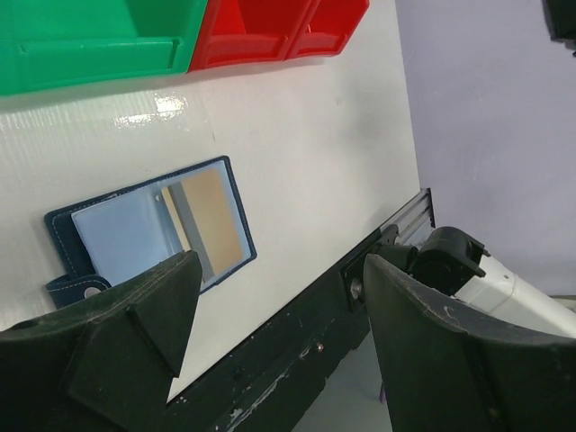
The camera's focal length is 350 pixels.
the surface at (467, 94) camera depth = 26.3 in.
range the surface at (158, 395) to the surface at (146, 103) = 8.7 in.
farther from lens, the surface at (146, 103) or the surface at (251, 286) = The surface at (251, 286).
